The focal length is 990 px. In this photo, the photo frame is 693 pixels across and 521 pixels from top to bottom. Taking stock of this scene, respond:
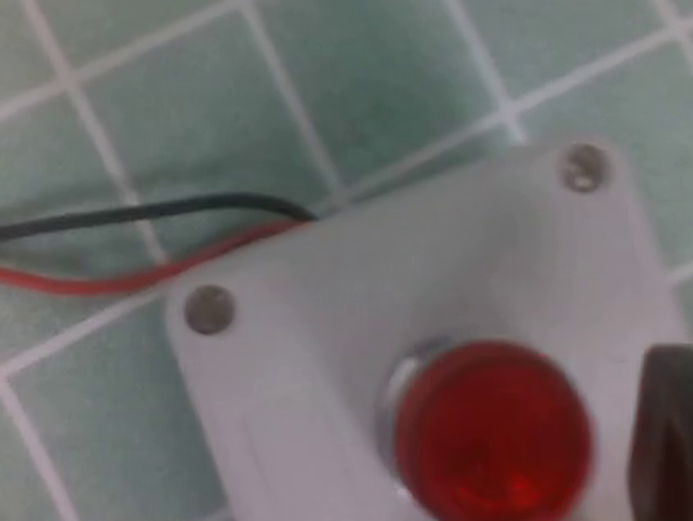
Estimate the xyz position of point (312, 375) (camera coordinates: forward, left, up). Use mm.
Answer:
(142, 5, -16)

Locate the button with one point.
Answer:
(490, 436)

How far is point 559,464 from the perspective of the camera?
128mm

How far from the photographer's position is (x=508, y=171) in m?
0.145

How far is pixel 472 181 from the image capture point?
0.475 feet

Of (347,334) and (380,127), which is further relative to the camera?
(380,127)

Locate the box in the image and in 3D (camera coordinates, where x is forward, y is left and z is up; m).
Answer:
(291, 372), at (0.142, 0.008, -0.016)

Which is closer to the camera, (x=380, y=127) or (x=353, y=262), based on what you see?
(x=353, y=262)

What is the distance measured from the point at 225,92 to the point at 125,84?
2.1 cm

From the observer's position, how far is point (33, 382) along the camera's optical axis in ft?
0.657

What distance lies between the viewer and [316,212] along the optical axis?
0.672 ft

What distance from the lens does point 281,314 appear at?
14.2cm

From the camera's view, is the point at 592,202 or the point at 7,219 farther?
the point at 7,219

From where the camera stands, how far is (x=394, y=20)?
0.208 metres

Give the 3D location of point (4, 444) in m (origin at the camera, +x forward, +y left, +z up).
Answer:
(0.200, 0.069, -0.037)

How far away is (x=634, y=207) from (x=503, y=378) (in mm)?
37

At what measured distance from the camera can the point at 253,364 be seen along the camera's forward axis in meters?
0.142

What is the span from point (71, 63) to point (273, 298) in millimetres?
89

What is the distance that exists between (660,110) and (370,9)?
0.212 feet
